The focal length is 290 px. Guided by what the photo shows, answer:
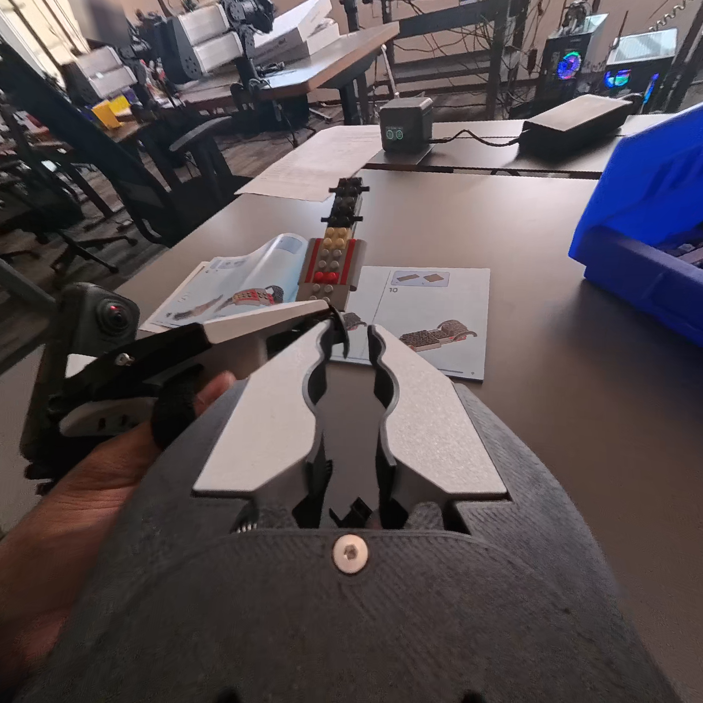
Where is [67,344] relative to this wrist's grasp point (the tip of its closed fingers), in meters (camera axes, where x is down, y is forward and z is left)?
(0.011, 0.026, 0.170)

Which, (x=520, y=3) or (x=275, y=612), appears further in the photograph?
(x=520, y=3)

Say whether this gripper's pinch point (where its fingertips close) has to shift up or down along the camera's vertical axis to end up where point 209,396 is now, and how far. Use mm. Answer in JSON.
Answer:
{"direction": "down", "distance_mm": 36}

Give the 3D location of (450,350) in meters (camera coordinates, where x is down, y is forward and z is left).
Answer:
(-0.001, 0.237, -0.080)

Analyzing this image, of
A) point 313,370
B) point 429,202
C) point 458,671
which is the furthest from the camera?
point 429,202

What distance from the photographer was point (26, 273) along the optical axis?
2.63 metres

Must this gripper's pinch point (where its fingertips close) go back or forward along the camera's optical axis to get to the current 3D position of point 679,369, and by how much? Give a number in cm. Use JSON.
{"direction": "forward", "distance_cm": 3.9}

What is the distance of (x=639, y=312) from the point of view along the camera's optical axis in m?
0.22

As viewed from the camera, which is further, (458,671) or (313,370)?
(313,370)

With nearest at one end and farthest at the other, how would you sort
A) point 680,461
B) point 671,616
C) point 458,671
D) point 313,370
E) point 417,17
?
point 458,671
point 313,370
point 671,616
point 680,461
point 417,17

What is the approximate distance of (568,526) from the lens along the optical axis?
0.195 feet

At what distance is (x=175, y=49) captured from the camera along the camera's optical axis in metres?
0.81

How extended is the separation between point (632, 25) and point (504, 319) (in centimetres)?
379.5

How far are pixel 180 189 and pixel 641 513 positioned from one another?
1780mm

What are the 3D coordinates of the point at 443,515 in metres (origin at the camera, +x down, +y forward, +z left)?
(0.036, 0.065, -0.020)

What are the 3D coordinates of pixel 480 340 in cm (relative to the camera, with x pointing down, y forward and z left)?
(-0.9, 23.7, -10.4)

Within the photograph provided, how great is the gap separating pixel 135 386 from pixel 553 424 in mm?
242

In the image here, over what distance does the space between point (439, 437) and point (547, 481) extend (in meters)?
0.03

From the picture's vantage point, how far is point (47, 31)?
404.8 centimetres

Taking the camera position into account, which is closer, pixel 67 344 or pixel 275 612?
pixel 275 612

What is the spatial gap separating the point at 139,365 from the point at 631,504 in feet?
0.86

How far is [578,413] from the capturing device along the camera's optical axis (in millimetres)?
190

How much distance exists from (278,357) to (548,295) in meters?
0.25

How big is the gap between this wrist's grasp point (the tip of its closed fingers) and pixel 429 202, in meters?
0.30

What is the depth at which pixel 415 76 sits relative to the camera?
242.5 cm

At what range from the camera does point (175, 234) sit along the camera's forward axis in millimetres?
1168

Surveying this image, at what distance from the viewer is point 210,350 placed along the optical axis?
14.9 cm
